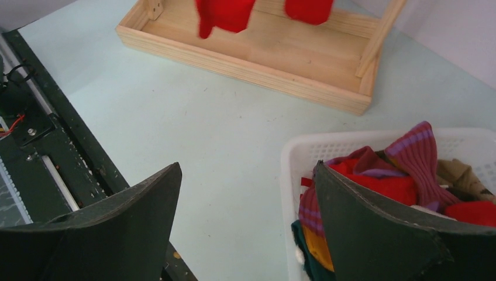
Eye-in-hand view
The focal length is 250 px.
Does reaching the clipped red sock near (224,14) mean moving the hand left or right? left
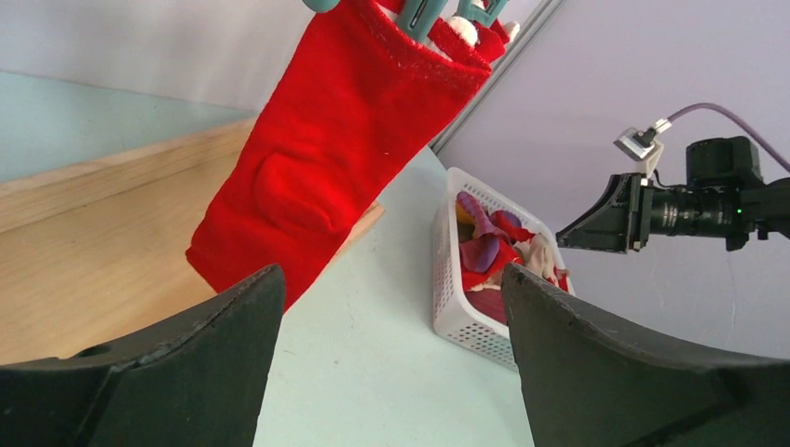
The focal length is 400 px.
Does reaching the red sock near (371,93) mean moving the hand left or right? left
